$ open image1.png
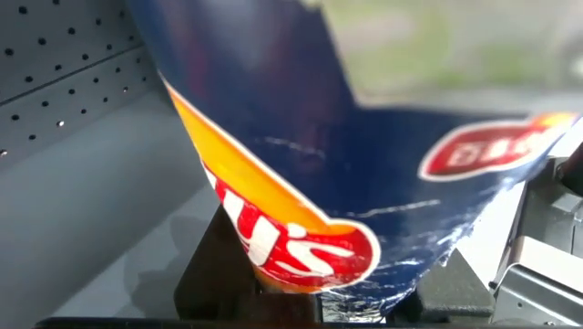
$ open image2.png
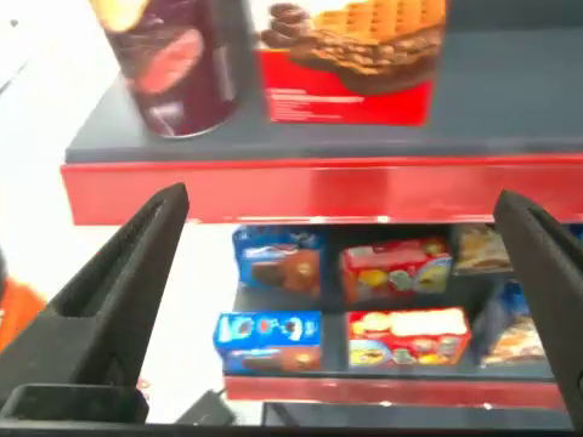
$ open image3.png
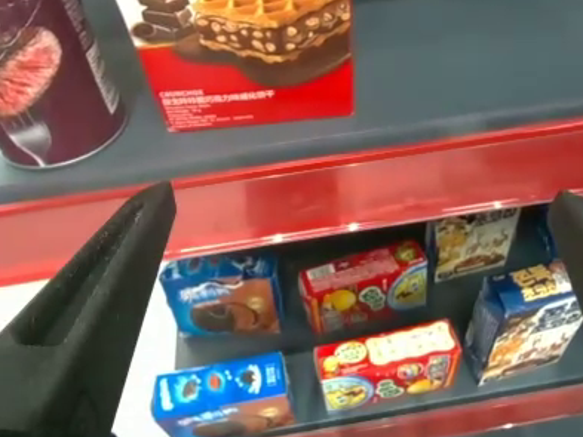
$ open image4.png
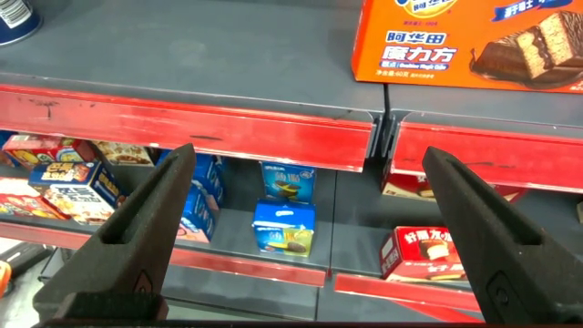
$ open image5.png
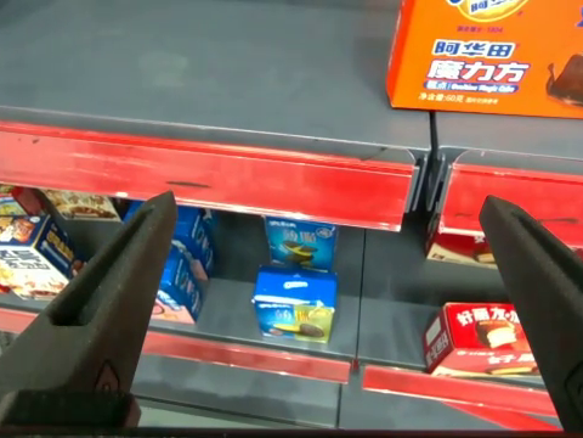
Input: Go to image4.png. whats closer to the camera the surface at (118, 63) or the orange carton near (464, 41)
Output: Going with the orange carton near (464, 41).
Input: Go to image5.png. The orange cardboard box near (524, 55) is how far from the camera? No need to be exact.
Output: Close to 199mm.
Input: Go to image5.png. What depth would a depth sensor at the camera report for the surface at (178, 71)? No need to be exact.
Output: Looks like 261mm.
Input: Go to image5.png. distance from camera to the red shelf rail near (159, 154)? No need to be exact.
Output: Approximately 232mm.
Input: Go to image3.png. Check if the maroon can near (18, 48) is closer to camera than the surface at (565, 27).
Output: Yep.
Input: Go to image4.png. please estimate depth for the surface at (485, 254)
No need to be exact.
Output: Close to 85mm.
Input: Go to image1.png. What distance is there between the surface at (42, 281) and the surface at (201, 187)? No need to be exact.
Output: The distance is about 129mm.
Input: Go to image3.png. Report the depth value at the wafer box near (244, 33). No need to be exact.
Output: Its depth is about 207mm.
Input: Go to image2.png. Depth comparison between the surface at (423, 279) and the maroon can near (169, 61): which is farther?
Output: Looks like the surface at (423, 279).
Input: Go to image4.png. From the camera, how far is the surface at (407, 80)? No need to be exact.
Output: Close to 234mm.
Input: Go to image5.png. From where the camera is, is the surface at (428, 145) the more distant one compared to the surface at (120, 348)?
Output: Yep.
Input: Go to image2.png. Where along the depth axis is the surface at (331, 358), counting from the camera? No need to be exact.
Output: About 520mm from the camera.
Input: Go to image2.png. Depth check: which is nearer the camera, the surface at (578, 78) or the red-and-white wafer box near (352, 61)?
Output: That would be the red-and-white wafer box near (352, 61).
